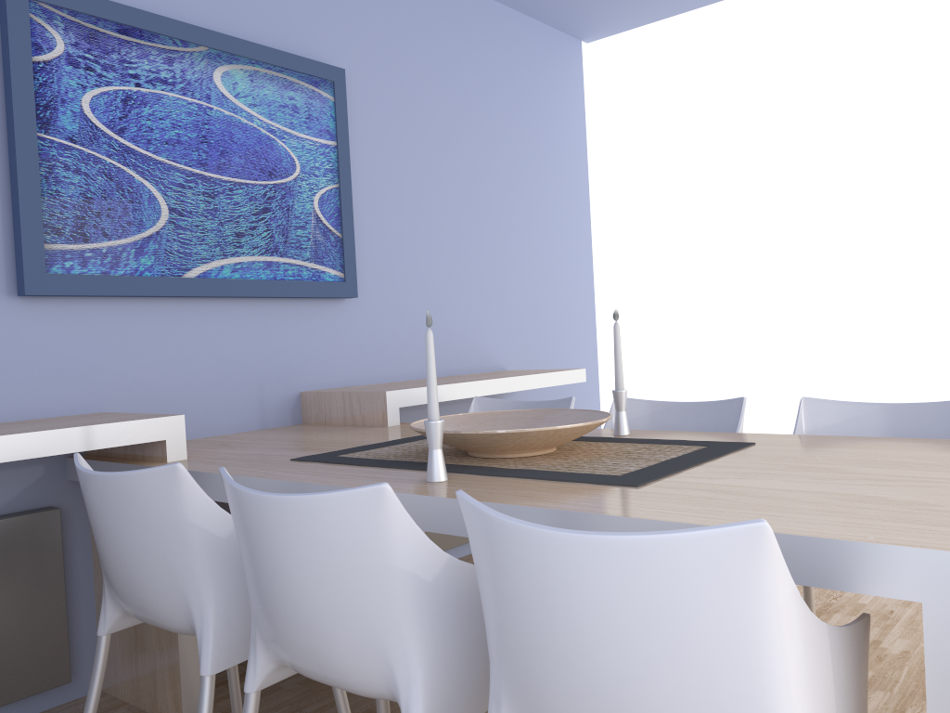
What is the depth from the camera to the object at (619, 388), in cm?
225.8
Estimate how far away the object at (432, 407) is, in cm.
167.1
